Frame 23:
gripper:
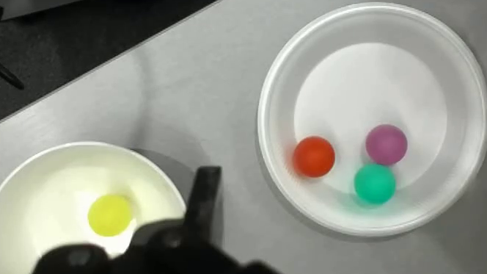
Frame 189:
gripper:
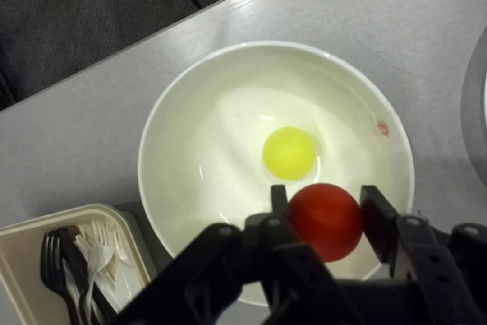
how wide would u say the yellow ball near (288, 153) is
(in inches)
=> 1.6in
